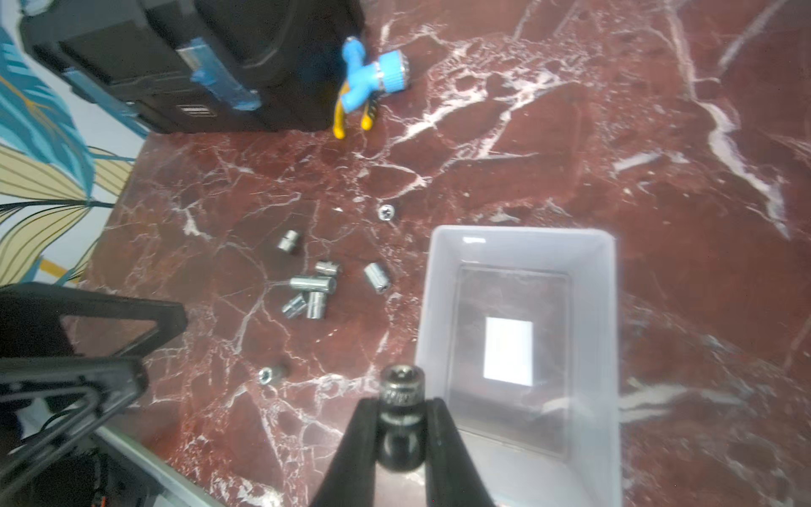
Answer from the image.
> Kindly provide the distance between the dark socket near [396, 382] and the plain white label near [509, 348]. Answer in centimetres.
17.6
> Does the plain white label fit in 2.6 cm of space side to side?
no
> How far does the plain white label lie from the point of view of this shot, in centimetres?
23.2
